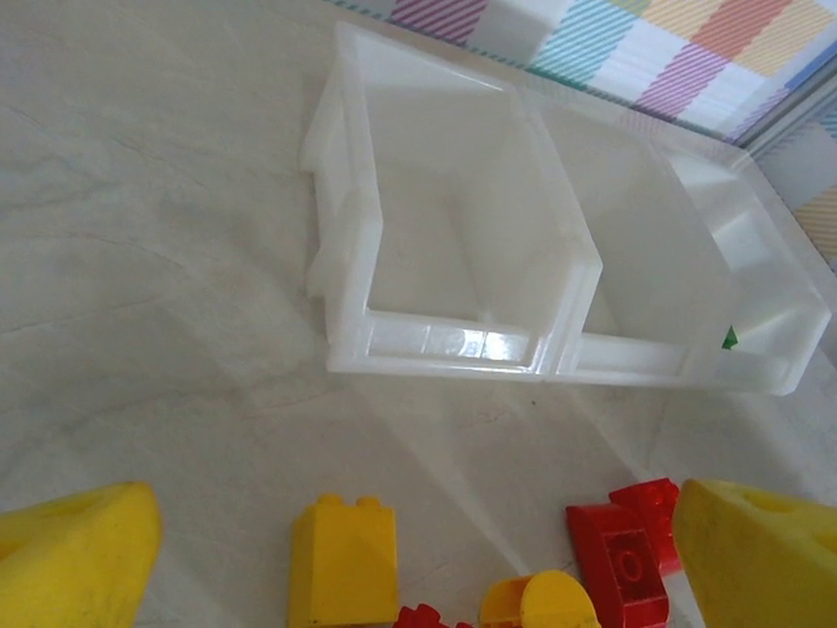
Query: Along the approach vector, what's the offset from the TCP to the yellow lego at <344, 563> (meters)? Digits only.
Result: 0.055
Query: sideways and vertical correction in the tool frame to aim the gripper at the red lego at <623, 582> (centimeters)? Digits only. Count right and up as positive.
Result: [+9.9, -14.5]
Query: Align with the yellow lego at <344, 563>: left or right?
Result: left
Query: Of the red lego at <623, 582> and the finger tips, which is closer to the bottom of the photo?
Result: the red lego at <623, 582>
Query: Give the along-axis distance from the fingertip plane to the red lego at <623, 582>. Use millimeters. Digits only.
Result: 92
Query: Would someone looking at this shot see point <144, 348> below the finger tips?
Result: no
